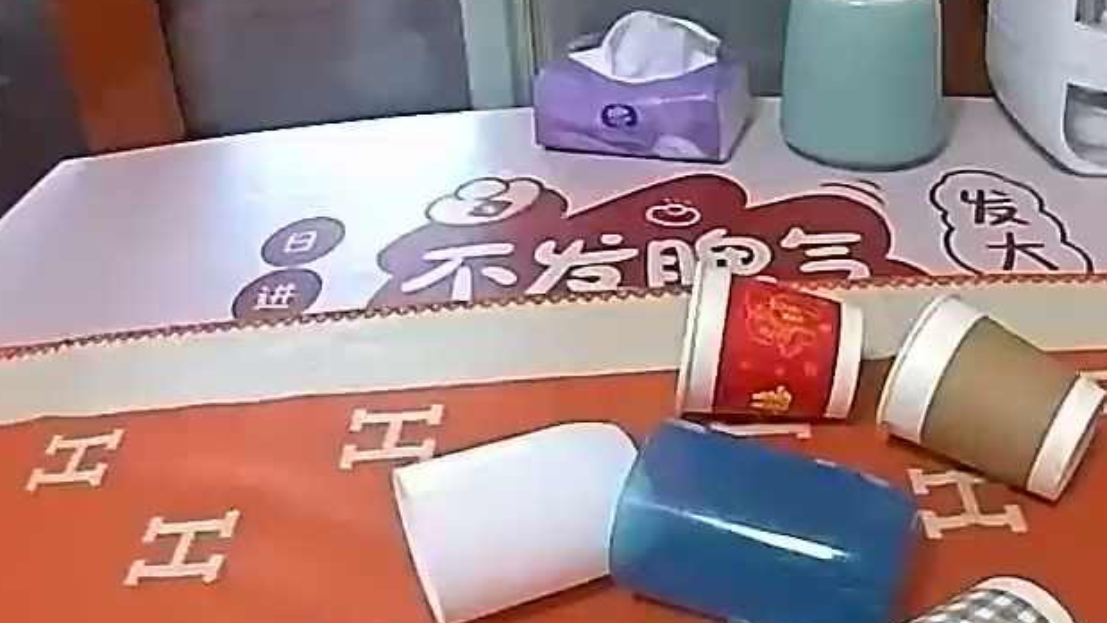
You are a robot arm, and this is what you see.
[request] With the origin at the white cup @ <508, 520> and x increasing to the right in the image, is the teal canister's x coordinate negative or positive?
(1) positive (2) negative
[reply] (1) positive
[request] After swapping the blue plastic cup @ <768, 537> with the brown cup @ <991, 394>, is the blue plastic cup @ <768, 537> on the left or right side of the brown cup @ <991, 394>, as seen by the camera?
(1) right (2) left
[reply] (1) right
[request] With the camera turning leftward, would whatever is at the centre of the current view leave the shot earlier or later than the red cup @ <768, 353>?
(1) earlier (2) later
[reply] (2) later
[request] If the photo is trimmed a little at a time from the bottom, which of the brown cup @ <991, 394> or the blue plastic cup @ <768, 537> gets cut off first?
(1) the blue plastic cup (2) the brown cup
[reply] (1) the blue plastic cup
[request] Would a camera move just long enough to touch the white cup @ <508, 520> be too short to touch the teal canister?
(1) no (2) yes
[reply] (2) yes
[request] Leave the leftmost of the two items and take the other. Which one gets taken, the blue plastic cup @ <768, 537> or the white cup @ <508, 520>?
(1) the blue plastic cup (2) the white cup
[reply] (1) the blue plastic cup
